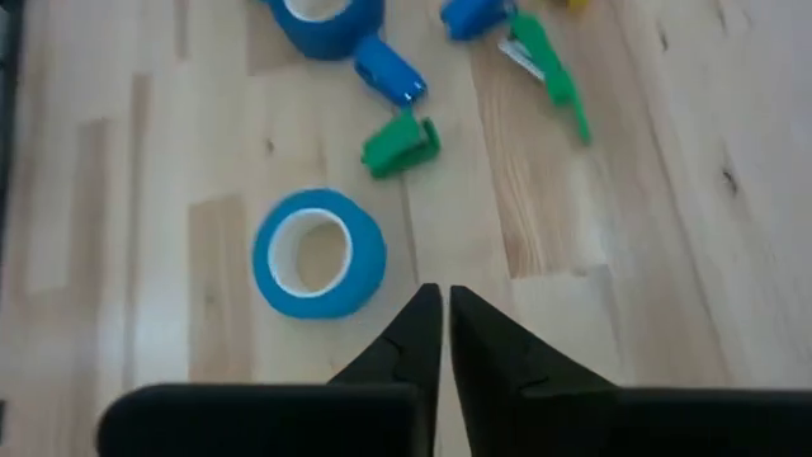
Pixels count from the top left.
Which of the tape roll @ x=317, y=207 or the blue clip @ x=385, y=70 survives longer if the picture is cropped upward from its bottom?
The blue clip.

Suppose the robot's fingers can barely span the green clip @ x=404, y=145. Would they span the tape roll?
No.

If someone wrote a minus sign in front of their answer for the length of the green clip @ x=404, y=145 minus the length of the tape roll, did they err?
No.

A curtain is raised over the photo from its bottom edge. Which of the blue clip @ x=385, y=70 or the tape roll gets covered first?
The tape roll.

